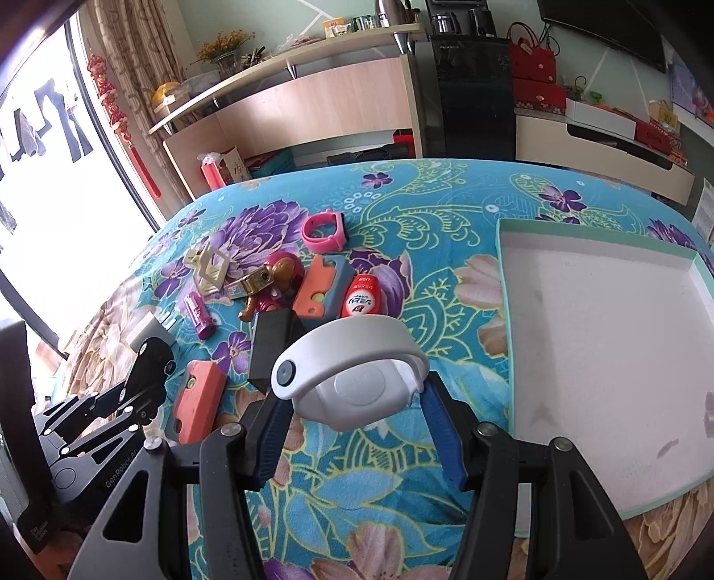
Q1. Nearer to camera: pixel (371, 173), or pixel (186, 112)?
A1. pixel (371, 173)

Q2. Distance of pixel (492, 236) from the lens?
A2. about 23.7cm

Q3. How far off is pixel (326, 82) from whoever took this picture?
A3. about 102.5cm

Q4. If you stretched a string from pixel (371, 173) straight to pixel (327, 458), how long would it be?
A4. about 35.3cm

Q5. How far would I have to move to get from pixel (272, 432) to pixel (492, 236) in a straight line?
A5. about 25.0cm

